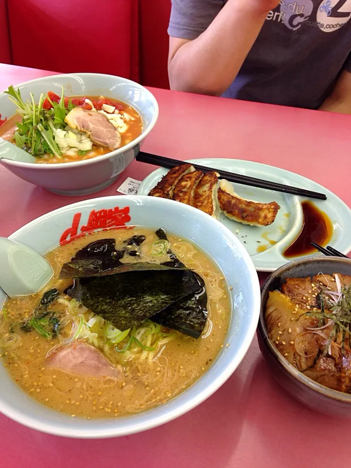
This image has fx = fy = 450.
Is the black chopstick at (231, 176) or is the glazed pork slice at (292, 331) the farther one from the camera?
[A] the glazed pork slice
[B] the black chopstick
[B] the black chopstick

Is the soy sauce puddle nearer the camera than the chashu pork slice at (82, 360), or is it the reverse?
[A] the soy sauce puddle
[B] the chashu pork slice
[B] the chashu pork slice

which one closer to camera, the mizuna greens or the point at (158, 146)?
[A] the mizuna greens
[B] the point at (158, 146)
[A] the mizuna greens

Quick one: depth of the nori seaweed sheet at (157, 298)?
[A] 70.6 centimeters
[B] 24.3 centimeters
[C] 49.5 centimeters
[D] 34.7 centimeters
[D] 34.7 centimeters

